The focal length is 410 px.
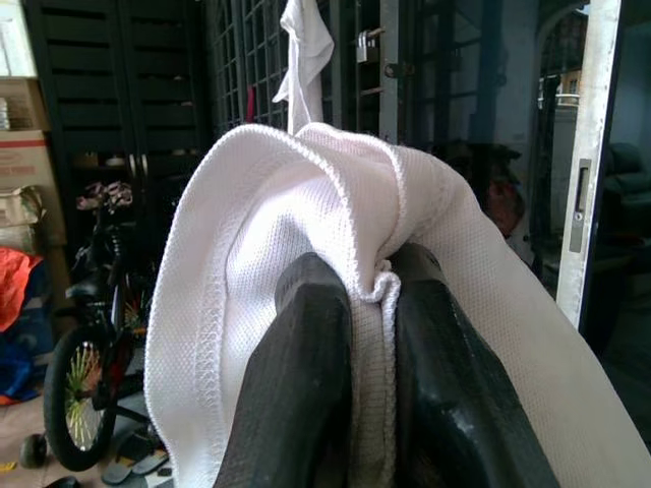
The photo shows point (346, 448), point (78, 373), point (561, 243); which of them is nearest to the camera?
point (346, 448)

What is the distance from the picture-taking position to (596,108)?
0.71 meters

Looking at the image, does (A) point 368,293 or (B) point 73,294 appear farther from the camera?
(B) point 73,294

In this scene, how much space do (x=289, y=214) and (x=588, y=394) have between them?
7.9 centimetres

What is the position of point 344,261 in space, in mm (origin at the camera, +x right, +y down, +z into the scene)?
(3, 4, 71)

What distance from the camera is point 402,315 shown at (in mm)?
66

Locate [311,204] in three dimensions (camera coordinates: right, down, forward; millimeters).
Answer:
(-3, -7, 83)

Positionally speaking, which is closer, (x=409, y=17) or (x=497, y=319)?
(x=497, y=319)

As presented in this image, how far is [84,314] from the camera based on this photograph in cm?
123.7

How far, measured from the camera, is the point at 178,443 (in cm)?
10.8

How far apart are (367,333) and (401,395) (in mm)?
11

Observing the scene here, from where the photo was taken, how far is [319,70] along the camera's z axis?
3.161 ft

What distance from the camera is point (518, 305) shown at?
3.92 inches

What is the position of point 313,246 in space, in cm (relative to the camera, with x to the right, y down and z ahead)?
(-0.2, 0.2, 8.3)

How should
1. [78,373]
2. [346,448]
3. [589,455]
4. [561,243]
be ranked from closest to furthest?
[346,448]
[589,455]
[561,243]
[78,373]

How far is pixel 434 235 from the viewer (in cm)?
9.8

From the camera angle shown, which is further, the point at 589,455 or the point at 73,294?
the point at 73,294

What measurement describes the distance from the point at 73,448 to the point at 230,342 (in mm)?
1268

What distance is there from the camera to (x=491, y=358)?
61 mm

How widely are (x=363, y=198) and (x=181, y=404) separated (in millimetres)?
75

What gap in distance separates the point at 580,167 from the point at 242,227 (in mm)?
823

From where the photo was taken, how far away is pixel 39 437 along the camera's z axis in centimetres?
114.3

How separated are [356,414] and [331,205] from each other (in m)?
0.04
